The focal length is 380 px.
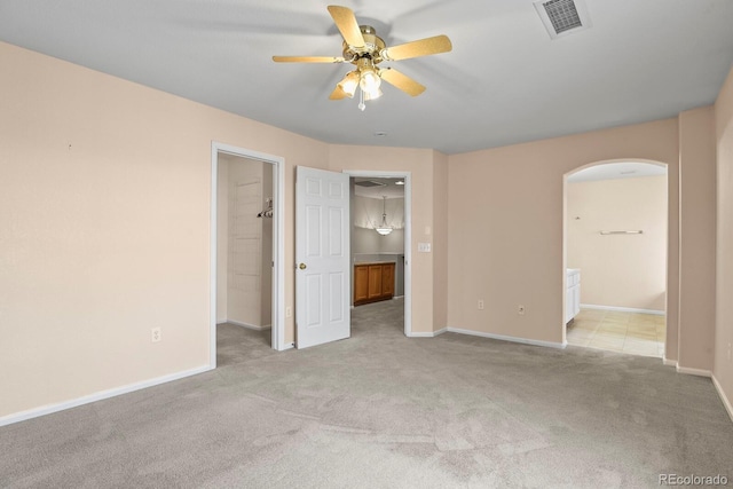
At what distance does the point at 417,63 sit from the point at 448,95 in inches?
26.0

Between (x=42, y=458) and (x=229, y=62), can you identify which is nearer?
(x=42, y=458)

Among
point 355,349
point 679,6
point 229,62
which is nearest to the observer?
point 679,6

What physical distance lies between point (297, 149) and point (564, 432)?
12.0ft

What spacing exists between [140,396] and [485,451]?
2514 mm

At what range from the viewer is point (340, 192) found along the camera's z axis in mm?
4691

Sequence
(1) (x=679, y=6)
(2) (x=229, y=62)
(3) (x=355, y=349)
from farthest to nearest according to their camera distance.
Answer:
(3) (x=355, y=349), (2) (x=229, y=62), (1) (x=679, y=6)

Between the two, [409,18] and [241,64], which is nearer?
[409,18]

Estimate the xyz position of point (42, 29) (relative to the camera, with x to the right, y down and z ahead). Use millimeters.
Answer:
(-1943, -1293, 2289)

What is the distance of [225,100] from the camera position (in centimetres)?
338

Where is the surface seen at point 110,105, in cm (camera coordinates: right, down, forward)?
(-197, -107, 294)

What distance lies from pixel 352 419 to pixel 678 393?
262 cm

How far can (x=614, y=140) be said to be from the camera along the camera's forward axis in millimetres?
4090

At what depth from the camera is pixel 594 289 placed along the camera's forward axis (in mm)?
7242

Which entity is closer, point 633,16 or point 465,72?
point 633,16

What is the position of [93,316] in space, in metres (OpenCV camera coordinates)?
(-2.03, 0.54, 2.83)

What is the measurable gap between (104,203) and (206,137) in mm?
1059

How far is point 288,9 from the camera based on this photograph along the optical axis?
2.07 m

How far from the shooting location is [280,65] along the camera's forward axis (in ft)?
8.91

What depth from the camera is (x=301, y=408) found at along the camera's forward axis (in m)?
2.73

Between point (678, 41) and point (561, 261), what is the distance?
2.57 m

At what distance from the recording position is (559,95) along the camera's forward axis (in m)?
3.20

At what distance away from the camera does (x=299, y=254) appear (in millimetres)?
4309
